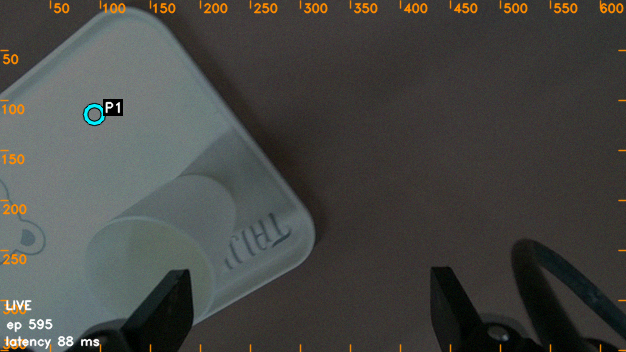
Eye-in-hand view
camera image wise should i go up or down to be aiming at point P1 Up
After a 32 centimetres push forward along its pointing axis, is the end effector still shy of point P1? No
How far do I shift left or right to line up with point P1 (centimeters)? Left 15.9 centimetres
